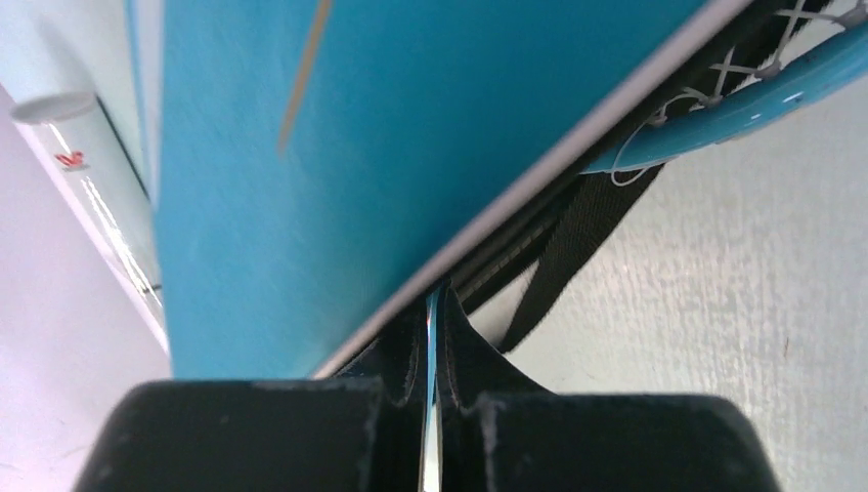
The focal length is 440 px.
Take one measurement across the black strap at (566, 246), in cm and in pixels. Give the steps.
Actual span ≈ 1.9 cm
Opposite edges: (551, 234), (586, 261)
Span in the image = sqrt((586 - 551)^2 + (261 - 234)^2) = 44 px
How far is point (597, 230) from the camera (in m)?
0.182
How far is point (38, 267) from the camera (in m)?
0.651
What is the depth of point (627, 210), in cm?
17.1
